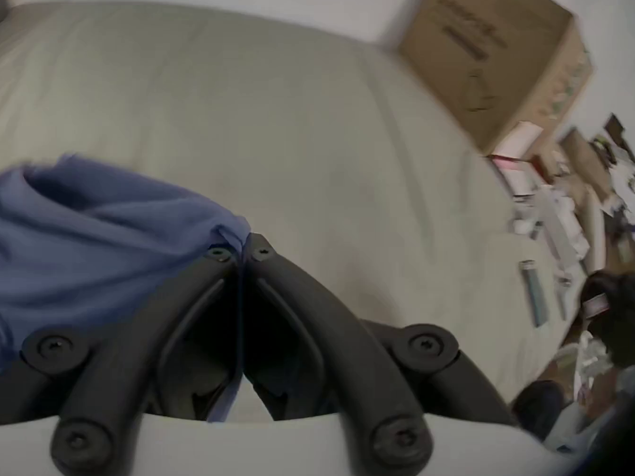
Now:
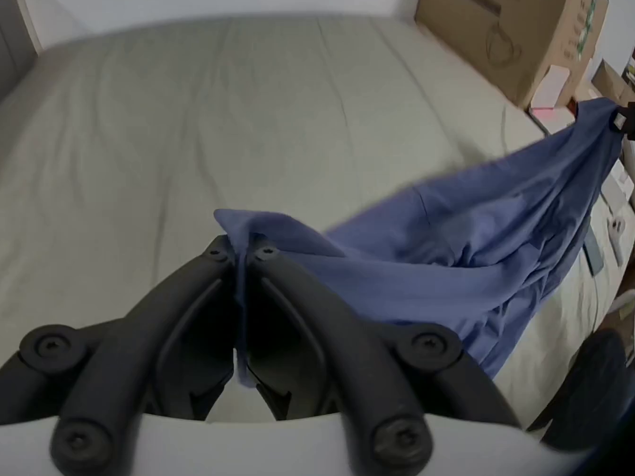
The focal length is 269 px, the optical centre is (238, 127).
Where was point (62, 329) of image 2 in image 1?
on the gripper
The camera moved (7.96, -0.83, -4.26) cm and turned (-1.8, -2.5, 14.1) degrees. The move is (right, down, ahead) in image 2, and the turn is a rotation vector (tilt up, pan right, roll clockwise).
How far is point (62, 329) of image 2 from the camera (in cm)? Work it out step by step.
Match in image 1: it moves with the camera, so can't triangulate
Depth ≈ 4.7 cm
